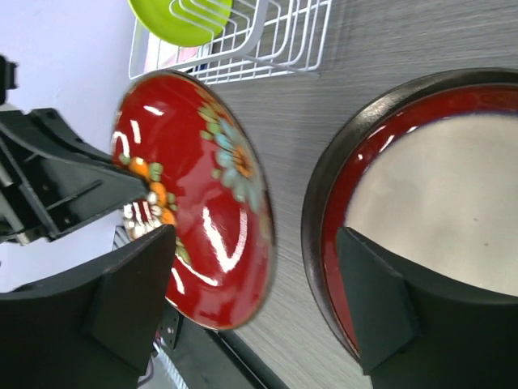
the glossy red floral plate at (176, 135) left/right of gripper = Left
distance from fingertips to the green plate at (173, 30) = 40.5 centimetres
